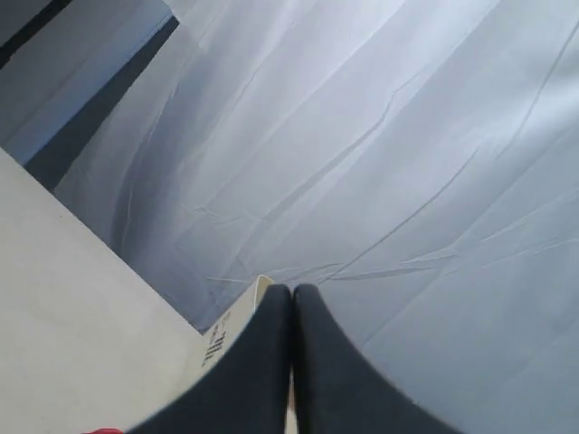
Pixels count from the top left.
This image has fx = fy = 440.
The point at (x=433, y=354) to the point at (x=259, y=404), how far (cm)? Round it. ~91 centimeters.
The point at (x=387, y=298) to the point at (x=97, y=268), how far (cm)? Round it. ~53 centimeters.
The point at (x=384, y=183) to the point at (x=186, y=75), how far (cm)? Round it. ~44 centimeters.
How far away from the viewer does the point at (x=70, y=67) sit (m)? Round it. ~1.00 meters.
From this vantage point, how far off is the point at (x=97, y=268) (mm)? ~612 millimeters.
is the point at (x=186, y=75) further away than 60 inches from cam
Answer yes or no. No.
